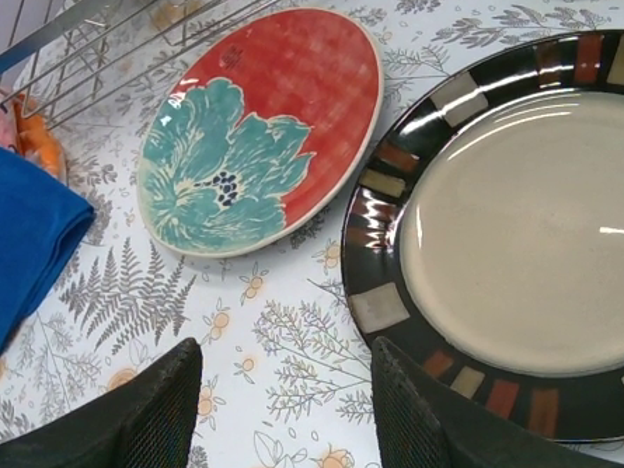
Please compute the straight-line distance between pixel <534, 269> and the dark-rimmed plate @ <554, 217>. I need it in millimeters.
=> Somewhere around 31 mm.
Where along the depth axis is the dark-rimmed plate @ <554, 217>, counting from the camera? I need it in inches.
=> It's roughly 11.6 in from the lens.
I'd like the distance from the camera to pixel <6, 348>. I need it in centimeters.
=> Roughly 49.0 cm.
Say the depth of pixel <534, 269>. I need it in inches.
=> It's 11.3 in away.
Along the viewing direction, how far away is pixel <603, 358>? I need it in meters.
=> Estimated at 0.252 m.
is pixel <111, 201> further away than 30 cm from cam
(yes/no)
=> yes
